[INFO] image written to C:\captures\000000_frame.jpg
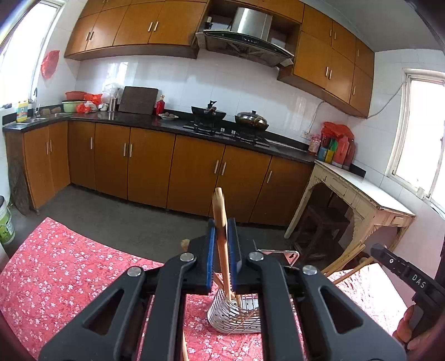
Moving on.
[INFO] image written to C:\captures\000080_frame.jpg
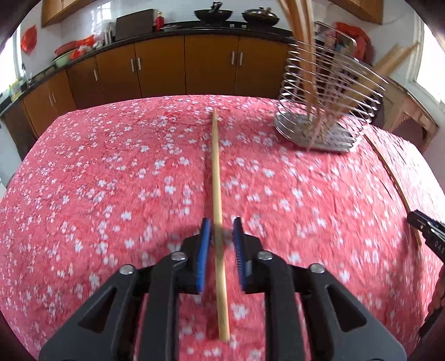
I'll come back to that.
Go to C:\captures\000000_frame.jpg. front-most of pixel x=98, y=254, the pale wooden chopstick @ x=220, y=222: the pale wooden chopstick @ x=220, y=222
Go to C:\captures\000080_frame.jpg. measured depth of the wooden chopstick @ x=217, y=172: 6.4 inches
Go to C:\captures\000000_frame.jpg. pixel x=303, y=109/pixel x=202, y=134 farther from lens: pixel x=303, y=109
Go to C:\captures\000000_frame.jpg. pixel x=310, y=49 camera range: 43.0 inches
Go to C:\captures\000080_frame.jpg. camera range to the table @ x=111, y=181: 5.9 inches
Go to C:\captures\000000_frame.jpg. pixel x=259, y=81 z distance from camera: 61.2 inches
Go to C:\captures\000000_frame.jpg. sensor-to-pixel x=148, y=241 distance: 44.3 inches
